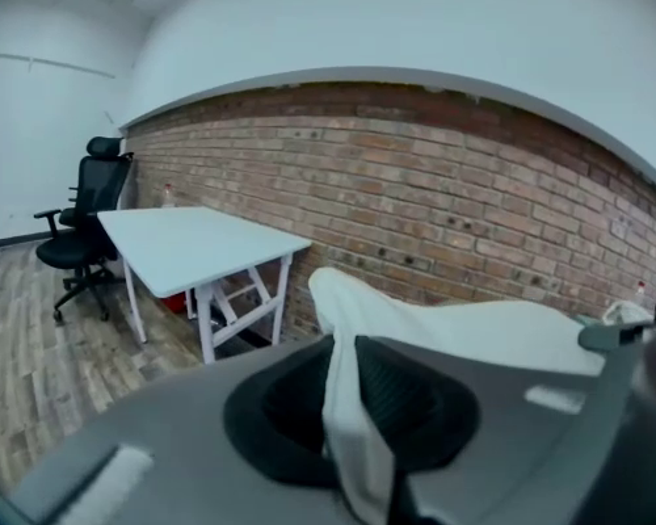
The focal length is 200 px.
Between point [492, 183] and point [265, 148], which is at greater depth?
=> Point [265, 148].
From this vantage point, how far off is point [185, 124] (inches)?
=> ~42.2 inches.
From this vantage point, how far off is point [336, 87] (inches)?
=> ~25.5 inches.
